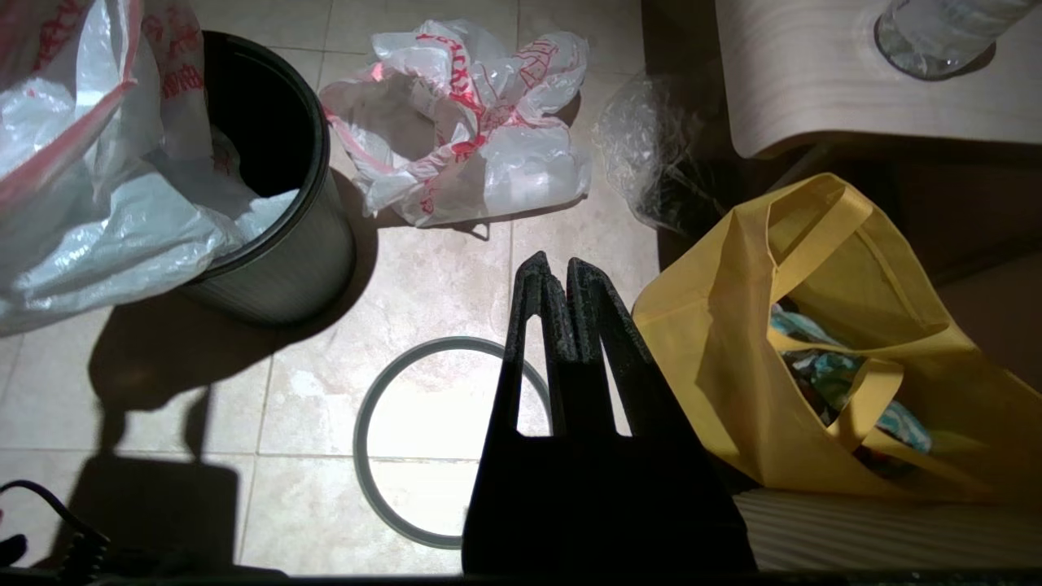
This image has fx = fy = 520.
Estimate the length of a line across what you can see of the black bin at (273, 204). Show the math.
Actual size ≈ 29.4 cm
Edge pixels: (264, 323), (286, 62)
Apparent size = √((286 - 264)² + (323 - 62)²) = 262 px
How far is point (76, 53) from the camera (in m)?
0.297
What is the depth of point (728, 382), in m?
0.560
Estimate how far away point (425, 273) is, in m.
0.724
